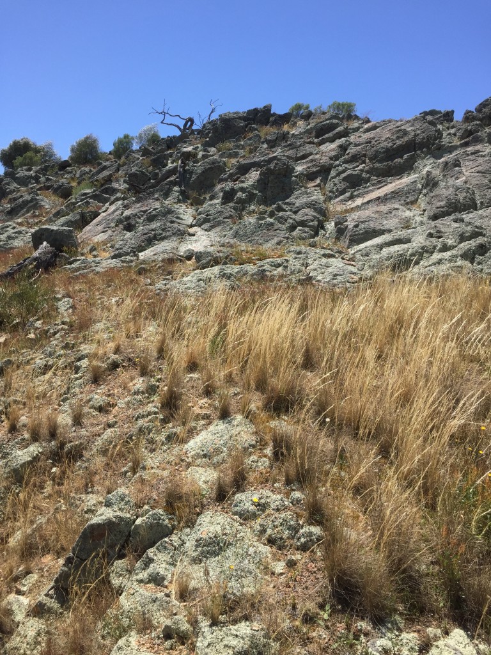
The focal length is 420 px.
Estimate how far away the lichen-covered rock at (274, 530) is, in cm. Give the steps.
Edge pixels: (292, 512), (266, 542)
Real size ≈ 29.2 cm
Apparent size = √((292 - 266)² + (542 - 512)²) = 40 px
Depth = focal length × real size / apparent size = 420 × 29.2 / 40 = 306.6 cm
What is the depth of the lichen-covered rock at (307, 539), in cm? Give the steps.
Edge pixels: (294, 538), (324, 537)
Real size ≈ 20.5 cm
Apparent size = √((324 - 294)² + (538 - 537)²) = 30 px
Depth = focal length × real size / apparent size = 420 × 20.5 / 30 = 287.0 cm
